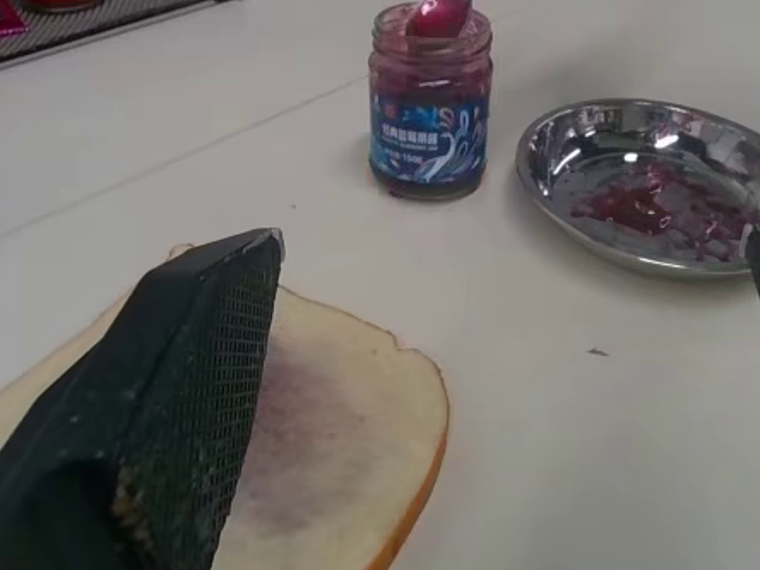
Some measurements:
Operator: What would the small jar near (428, 83) measure tip to tip?
Robot: roughly 7.5 cm
Operator: Determine whether the small jar near (428, 83) is narrower than 3 cm.
Robot: no
Operator: farther from camera: the bread slice near (351, 418) or the round metal dish?
Robot: the round metal dish
Operator: Give me the depth of the small jar near (428, 83).
Robot: roughly 29.2 cm
